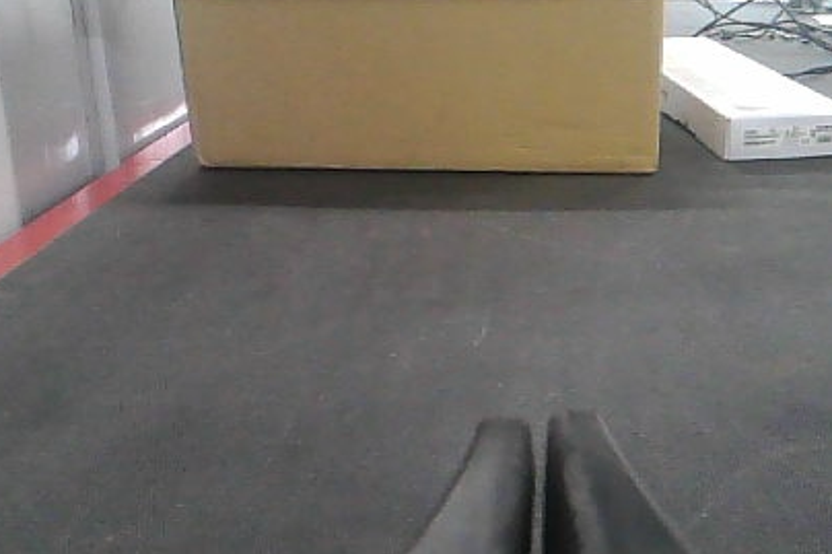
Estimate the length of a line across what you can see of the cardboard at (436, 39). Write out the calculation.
True span ≈ 44.6 cm
Endpoints: (181, 38), (659, 41)
Span in the image = √((659 - 181)² + (41 - 38)²) = 478 px
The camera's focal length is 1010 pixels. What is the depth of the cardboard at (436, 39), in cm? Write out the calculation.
Distance from the camera = focal length · true span / span in the image = 1010 · 44.6 / 478 = 94.2 cm
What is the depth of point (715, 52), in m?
1.392
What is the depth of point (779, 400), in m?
0.547
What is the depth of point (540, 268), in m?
0.741
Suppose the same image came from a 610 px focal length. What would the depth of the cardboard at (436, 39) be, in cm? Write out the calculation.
Distance from the camera = focal length · true span / span in the image = 610 · 44.6 / 478 = 56.9 cm
